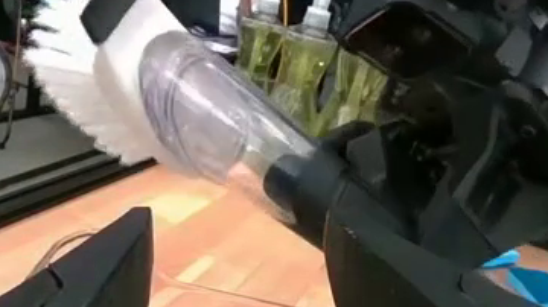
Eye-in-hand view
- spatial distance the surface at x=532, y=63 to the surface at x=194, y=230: 331 mm
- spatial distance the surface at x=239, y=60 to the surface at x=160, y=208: 258 mm
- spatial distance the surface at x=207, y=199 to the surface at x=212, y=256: 112 mm
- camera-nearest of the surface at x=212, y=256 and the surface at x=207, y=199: the surface at x=212, y=256
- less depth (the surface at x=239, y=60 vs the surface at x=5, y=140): the surface at x=239, y=60
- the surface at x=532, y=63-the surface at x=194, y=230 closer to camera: the surface at x=532, y=63
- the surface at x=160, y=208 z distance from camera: 496 mm
